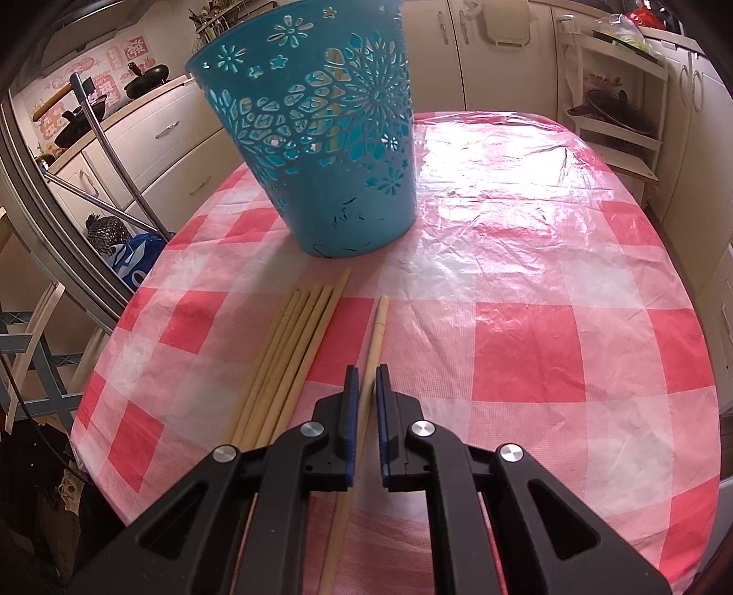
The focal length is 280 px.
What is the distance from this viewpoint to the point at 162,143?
0.800m

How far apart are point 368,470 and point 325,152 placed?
0.149 m

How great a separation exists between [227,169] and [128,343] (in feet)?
4.380

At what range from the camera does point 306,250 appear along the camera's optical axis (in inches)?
7.76

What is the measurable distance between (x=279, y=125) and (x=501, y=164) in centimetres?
20.7

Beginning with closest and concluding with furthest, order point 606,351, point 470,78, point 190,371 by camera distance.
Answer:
point 606,351
point 190,371
point 470,78

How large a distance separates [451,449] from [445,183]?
21.3 centimetres

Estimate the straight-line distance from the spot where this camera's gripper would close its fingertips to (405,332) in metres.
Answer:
0.032

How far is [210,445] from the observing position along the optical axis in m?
0.122

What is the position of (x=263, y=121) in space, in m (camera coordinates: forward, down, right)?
(0.107, -0.089, -0.050)

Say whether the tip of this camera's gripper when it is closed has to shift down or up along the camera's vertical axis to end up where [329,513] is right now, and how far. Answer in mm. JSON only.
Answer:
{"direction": "down", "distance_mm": 50}

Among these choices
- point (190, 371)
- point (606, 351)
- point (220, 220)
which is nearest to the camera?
point (606, 351)

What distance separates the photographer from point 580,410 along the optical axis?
0.092m

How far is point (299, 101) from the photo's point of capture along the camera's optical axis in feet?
0.326

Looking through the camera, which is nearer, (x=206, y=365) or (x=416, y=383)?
(x=416, y=383)

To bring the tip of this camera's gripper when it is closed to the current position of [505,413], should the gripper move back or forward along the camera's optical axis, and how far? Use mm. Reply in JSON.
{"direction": "back", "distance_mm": 25}

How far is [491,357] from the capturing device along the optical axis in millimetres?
122

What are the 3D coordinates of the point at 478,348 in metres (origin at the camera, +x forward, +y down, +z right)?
(0.126, 0.020, 0.052)

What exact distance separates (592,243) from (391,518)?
0.199 meters

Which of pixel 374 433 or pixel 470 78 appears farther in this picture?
pixel 470 78

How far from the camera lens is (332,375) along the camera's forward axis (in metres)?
0.137

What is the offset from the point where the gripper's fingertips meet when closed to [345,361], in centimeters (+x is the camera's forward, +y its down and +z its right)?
(1.1, -0.9, -1.3)

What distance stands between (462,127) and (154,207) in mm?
1168

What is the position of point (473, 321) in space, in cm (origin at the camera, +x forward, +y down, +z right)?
(13.6, 0.8, 5.4)

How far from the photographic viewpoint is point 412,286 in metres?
0.161

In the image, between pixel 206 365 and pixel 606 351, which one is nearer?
pixel 606 351

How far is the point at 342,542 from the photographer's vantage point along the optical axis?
0.278ft
